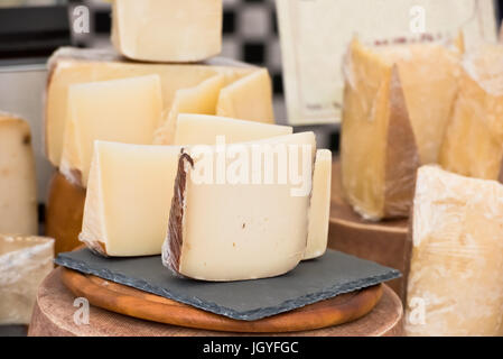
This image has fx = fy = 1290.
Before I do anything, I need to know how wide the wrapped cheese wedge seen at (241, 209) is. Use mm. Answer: About 138 mm
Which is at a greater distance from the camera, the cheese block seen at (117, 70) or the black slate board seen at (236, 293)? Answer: The cheese block
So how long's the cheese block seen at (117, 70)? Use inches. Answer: About 10.7 in
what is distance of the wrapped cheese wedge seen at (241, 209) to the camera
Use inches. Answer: About 43.8 in
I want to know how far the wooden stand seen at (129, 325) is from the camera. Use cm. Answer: About 109.8 cm
